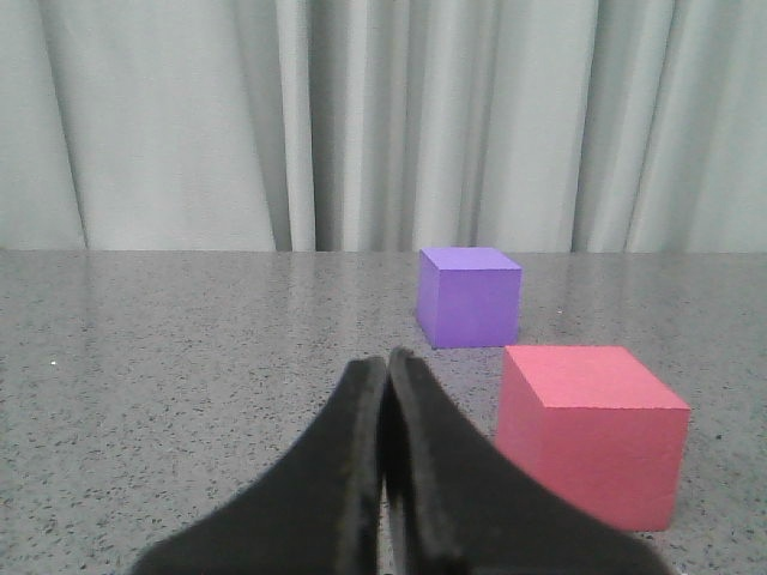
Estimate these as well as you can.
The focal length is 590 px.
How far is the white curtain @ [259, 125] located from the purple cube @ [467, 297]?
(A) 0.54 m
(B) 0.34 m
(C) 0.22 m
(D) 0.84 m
(B) 0.34 m
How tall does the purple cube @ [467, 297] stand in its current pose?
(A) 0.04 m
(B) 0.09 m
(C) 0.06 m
(C) 0.06 m
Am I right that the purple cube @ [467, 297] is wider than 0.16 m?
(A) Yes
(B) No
(B) No
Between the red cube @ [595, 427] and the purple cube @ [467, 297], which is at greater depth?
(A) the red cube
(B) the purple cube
(B) the purple cube
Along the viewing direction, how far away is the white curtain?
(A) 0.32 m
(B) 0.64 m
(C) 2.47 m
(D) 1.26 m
(B) 0.64 m
